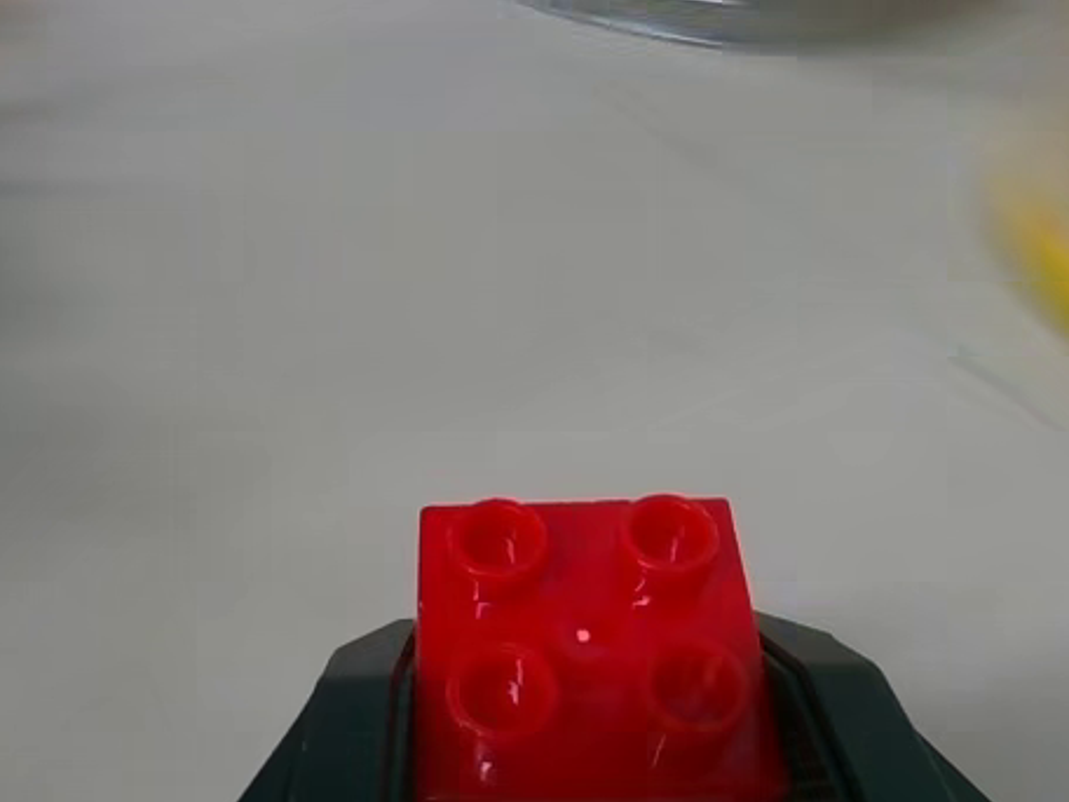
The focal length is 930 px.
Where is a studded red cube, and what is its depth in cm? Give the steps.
Location: (603, 777)
Endpoints: (415, 712), (768, 702)
Apparent size = √((768 − 415)² + (712 − 702)²) = 353 px
Actual size ≈ 2.9 cm
Depth = focal length × actual size ÷ apparent size = 930 × 2.9 ÷ 353 = 7.6 cm
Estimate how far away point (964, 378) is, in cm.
22.4
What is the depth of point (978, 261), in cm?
25.0
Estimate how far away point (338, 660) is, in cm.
7.9
